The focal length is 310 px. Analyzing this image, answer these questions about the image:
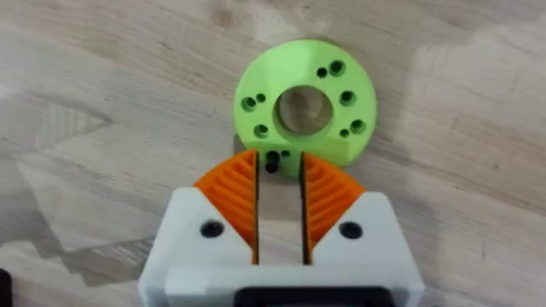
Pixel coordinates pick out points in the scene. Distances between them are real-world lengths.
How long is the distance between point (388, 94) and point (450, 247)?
133mm

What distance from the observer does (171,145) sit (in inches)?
9.23

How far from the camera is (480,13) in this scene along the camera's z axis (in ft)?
0.597

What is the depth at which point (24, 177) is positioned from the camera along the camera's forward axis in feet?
0.854

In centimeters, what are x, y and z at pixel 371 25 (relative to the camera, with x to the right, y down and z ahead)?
(5.8, -7.6, 19.1)

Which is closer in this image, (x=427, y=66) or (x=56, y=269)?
(x=427, y=66)

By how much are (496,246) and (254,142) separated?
199 mm

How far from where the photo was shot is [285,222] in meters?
0.248

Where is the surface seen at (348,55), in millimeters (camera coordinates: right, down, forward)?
(42, -54, 181)

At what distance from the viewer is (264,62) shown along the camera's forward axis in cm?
18.7

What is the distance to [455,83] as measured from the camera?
198 millimetres

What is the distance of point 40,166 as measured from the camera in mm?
254

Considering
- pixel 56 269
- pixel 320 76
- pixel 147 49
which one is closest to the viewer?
pixel 320 76

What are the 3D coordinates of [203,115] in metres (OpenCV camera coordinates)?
(-0.052, -0.024, 0.223)

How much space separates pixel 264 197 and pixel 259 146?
0.053m

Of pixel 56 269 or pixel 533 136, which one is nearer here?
pixel 533 136

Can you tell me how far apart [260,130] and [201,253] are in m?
0.100

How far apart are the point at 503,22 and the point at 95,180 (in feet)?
1.000

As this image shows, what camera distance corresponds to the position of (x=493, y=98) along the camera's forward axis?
198mm

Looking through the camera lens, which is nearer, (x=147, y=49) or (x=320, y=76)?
(x=320, y=76)

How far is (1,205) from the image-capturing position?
0.897 feet

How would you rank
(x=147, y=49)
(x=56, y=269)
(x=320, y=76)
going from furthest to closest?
(x=56, y=269) > (x=147, y=49) > (x=320, y=76)
